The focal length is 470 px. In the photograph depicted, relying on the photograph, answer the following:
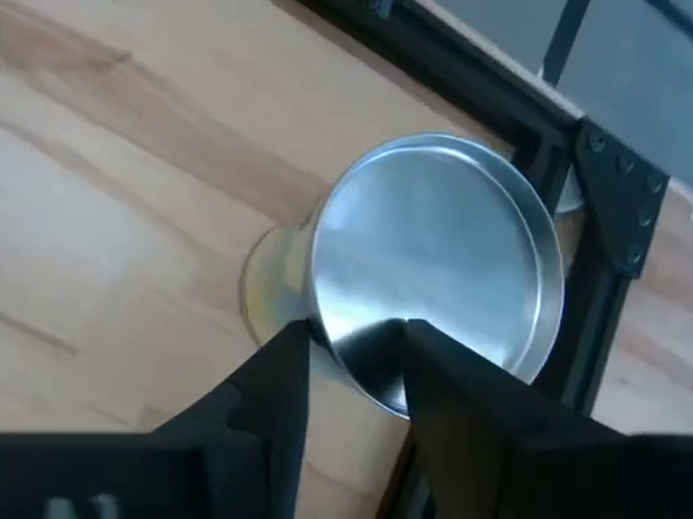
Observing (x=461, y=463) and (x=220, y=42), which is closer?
(x=461, y=463)

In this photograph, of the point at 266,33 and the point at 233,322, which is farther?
the point at 266,33

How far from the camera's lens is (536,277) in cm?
12.9

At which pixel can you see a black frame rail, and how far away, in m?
(595,216), 0.242 m

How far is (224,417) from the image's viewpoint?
5.9cm

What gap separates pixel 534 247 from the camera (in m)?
0.129

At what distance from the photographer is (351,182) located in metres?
0.109

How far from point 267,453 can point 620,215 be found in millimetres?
248

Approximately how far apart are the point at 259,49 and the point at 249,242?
88mm

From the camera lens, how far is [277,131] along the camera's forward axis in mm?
207

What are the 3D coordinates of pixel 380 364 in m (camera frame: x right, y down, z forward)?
(0.007, 0.023, 0.105)

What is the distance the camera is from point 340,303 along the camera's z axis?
104mm

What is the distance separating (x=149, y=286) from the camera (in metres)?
0.180

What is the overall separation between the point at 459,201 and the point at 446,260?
0.61 inches

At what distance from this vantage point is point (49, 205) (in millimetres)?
171

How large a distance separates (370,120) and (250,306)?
0.104m

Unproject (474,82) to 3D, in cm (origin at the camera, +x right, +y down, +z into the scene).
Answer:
(6.1, -8.5, 23.0)

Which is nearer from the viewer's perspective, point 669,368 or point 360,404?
point 360,404
